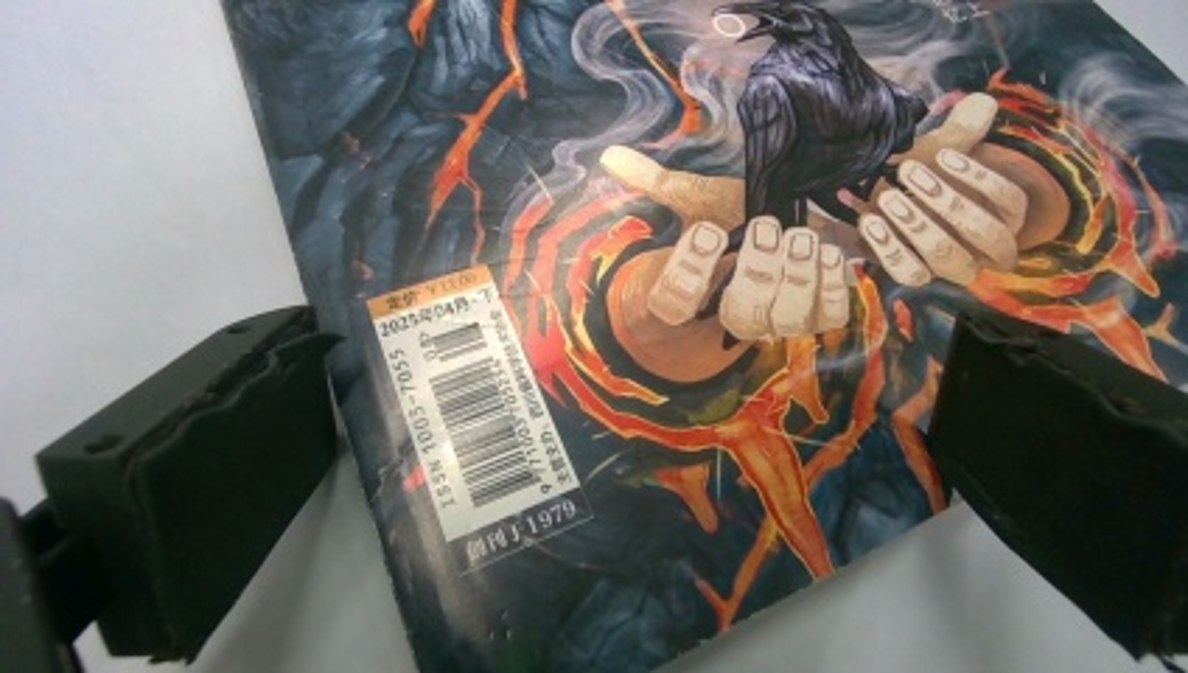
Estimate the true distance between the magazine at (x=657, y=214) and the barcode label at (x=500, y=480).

53 mm

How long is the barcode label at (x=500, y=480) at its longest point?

44 mm

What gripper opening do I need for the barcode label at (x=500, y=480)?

19 mm

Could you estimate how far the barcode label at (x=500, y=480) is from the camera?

87 mm

